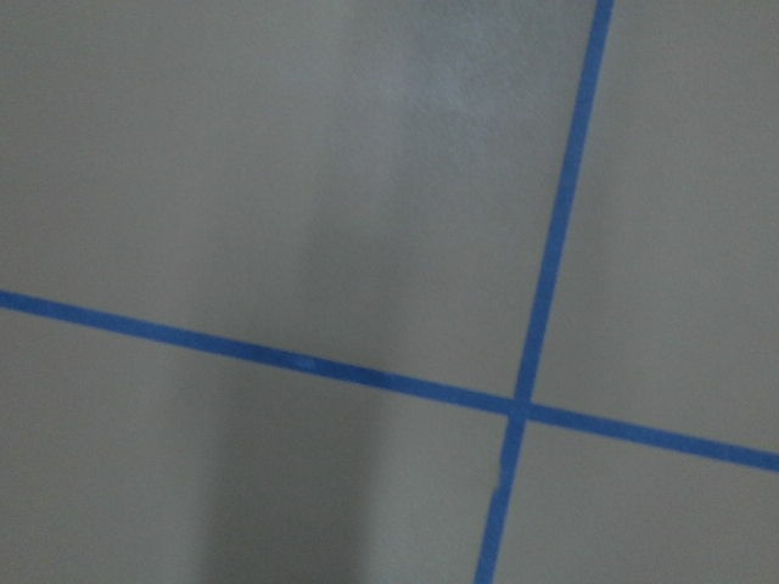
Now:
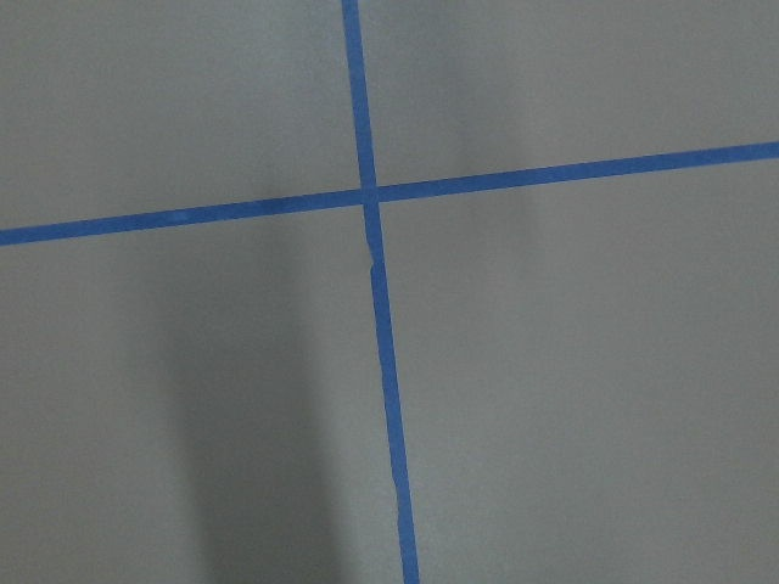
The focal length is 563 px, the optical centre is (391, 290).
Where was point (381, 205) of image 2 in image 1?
[529, 423]
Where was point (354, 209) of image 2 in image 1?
[497, 418]
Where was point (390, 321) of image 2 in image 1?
[496, 557]
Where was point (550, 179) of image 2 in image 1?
[726, 458]
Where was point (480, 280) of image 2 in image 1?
[612, 545]
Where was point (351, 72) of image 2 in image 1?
[542, 268]
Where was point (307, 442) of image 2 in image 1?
out of view
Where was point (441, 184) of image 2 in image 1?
[602, 422]
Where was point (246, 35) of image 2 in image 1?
[442, 192]
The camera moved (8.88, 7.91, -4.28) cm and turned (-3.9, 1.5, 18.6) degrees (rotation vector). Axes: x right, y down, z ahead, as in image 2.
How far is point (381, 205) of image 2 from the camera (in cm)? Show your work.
Match in image 1: (529, 423)
Lens distortion: small
Without the rotation = (529, 423) rotated by (3.9, -1.5, -18.6) degrees = (541, 336)
Disparity in x = 541 - 381 = 160 px
Pixels from centre = 541 - 391 = 150 px
Depth = (focal length × move right - pixels from centre × move ahead) / disparity = (563 × 8.88 - 150 × (-4.28)) / 160 = (4999.44 - (-642)) / 160 = 5641.44 / 160 = 35.3 cm
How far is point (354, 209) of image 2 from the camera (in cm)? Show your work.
Match in image 1: (497, 418)
Lens distortion: small
Without the rotation = (497, 418) rotated by (3.9, -1.5, -18.6) degrees = (510, 341)
Disparity in x = 510 - 354 = 156 px
Pixels from centre = 510 - 391 = 119 px
Depth = (focal length × move right - pixels from centre × move ahead) / disparity = (563 × 8.88 - 119 × (-4.28)) / 156 = (4999.44 - (-509.32)) / 156 = 5508.76 / 156 = 35.3 cm
